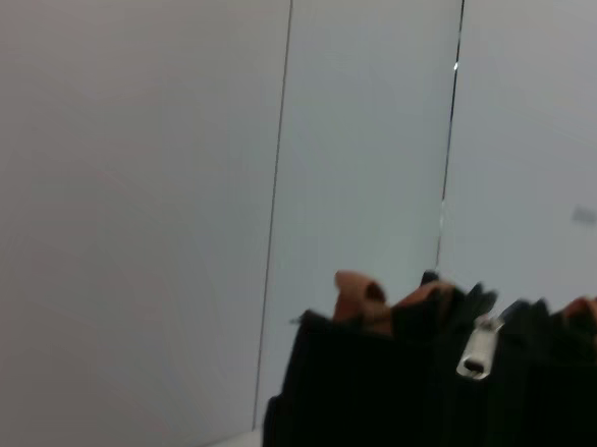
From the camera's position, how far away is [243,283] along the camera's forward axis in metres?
0.534

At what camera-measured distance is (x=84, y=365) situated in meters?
0.410

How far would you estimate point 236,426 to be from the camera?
544mm

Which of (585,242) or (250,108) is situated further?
(585,242)

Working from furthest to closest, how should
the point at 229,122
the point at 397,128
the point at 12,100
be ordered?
the point at 397,128 → the point at 229,122 → the point at 12,100

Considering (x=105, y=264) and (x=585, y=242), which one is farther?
(x=585, y=242)

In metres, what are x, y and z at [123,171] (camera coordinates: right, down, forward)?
(-0.119, -0.035, 0.420)

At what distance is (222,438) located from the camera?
53.0cm

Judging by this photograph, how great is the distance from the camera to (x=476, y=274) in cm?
82.9

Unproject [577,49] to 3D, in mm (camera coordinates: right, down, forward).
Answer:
(329, -206, 747)

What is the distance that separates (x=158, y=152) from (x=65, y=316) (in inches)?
5.09

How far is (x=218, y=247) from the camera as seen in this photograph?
503 mm

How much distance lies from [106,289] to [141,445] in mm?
125

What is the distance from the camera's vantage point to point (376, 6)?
2.188 feet

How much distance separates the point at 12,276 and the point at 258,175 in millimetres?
228

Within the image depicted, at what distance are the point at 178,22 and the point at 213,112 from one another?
0.071 m

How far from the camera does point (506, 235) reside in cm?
80.6

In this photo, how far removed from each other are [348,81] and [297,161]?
11.8 cm

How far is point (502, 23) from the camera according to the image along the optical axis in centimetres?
78.1

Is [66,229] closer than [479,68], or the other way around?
[66,229]

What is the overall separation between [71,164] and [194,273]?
13.6 centimetres

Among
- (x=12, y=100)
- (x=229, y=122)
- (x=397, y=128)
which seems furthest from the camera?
(x=397, y=128)

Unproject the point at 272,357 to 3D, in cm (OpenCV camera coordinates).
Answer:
(-2.4, 12.6, 57.9)
